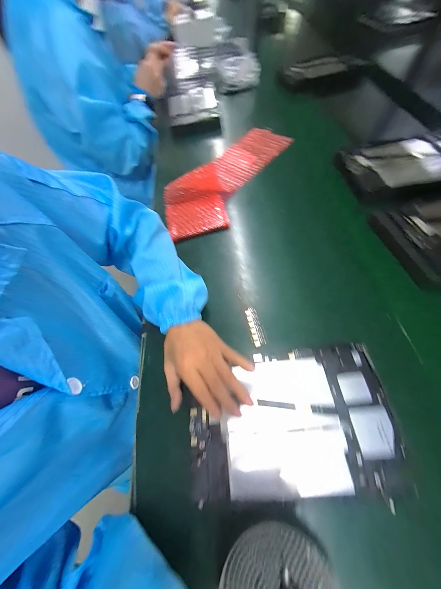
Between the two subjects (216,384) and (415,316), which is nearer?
(216,384)

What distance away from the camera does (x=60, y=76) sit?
15.99 inches

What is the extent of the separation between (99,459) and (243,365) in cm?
22.6

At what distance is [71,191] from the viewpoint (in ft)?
0.778

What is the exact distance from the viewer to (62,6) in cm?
39.1

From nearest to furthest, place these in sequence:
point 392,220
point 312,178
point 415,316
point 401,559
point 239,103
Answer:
point 401,559
point 392,220
point 415,316
point 312,178
point 239,103

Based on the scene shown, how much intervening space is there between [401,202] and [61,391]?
56.5 centimetres

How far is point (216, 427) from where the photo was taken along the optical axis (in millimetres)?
236

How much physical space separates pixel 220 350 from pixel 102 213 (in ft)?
0.814

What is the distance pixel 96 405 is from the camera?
0.240m

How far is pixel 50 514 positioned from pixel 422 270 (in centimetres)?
54.1

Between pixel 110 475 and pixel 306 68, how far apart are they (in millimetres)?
1161

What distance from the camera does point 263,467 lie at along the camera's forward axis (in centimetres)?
21.6

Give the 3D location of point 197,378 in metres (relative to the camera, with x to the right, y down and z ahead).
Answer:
(-0.028, 0.104, 0.236)

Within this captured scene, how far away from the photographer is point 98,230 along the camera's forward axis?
0.257m

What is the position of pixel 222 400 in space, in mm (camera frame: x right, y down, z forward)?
(2, 133, 237)

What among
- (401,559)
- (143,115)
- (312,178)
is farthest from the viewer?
(143,115)

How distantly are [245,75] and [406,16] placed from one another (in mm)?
781

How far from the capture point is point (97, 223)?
0.254 metres

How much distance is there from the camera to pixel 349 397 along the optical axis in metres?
0.232

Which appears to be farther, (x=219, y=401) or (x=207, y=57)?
(x=207, y=57)

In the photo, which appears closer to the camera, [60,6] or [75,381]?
[75,381]

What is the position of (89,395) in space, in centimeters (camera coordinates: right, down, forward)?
(-15.6, 12.0, 22.6)
